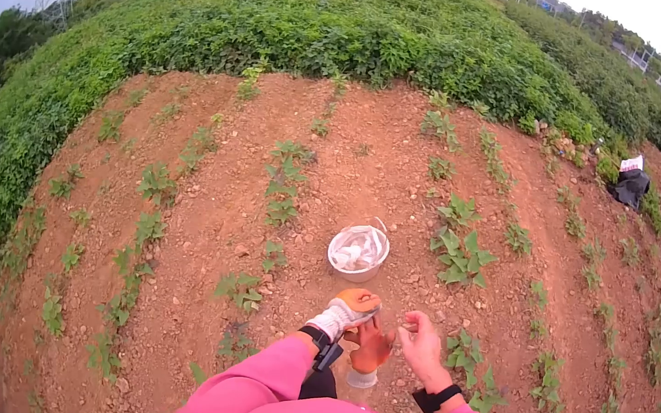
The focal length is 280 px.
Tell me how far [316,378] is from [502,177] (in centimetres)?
189.9

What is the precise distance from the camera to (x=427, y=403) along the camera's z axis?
38.9cm

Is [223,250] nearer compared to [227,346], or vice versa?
[227,346]

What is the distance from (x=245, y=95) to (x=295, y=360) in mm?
2273

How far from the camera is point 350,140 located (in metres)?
2.056

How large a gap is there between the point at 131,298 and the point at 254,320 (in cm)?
67.6

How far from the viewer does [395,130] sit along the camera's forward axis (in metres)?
2.227

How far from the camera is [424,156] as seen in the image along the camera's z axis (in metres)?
1.964

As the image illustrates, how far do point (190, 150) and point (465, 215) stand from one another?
181.8 centimetres

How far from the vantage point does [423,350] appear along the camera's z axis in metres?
0.450

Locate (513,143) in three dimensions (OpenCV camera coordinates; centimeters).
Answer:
(192.0, -66.4, 249.4)

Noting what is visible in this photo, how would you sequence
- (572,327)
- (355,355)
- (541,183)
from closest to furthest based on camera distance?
1. (355,355)
2. (572,327)
3. (541,183)

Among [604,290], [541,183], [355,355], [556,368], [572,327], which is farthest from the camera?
[541,183]

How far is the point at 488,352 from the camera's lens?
3.809 ft

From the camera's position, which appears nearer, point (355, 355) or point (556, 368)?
point (355, 355)

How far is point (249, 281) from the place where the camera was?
1.282m

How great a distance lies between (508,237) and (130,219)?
2.378 m

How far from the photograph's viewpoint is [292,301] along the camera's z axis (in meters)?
1.267

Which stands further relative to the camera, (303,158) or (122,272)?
(303,158)

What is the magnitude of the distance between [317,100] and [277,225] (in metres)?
1.337

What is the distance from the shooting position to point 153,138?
194.8 cm

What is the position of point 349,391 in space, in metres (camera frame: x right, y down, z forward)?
(0.058, 0.826, 1.066)

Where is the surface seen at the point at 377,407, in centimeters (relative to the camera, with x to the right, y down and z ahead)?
(17.3, 88.5, 100.2)
